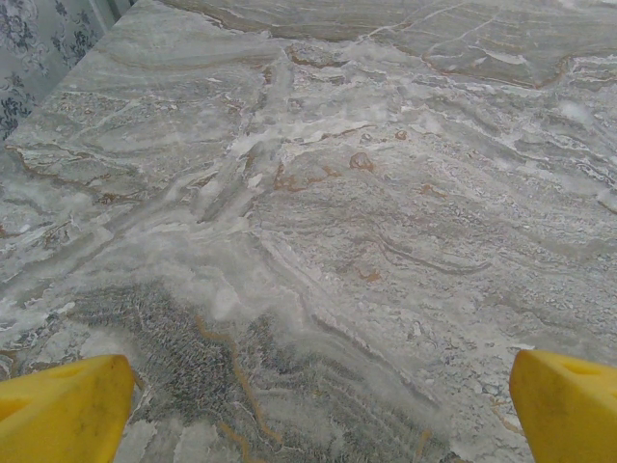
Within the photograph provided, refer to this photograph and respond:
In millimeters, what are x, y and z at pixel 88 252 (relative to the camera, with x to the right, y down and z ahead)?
(-113, 10, 189)

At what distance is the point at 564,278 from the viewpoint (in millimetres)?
166

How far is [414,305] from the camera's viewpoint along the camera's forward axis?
0.533ft

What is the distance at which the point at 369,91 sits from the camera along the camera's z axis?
0.849 feet

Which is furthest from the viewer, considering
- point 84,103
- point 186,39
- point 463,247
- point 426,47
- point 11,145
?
point 186,39

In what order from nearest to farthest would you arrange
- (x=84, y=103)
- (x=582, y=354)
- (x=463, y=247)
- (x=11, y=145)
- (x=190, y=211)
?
(x=582, y=354), (x=463, y=247), (x=190, y=211), (x=11, y=145), (x=84, y=103)

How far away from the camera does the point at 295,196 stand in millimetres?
204

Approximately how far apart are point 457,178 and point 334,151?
0.233ft

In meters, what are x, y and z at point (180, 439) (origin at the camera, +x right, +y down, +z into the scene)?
(-0.048, 0.075, 0.136)

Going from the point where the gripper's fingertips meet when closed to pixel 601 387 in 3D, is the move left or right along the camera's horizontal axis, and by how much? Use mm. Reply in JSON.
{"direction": "right", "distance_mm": 52}

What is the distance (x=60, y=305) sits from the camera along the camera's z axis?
0.17m

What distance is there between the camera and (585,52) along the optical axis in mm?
274

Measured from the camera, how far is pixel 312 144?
0.23m

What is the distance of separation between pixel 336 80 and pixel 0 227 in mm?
224

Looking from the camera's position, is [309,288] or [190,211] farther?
[190,211]

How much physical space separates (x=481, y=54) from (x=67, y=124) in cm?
30.0

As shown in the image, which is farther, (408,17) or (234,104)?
(408,17)

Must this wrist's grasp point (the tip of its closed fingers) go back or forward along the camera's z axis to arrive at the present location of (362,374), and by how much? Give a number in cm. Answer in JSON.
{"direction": "forward", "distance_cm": 5.3}

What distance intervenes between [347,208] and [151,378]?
0.12 m

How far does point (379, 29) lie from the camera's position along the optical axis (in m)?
0.31

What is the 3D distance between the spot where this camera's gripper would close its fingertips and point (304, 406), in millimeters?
56

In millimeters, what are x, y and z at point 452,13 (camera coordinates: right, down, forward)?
(120, -187, 322)

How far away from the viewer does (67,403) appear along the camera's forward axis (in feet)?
0.23

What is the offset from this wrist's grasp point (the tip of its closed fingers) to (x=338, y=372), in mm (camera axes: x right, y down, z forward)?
(9, 20, 54)

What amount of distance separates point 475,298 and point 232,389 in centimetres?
10.8

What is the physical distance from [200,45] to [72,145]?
0.14 m

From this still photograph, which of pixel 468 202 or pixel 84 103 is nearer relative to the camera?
pixel 468 202
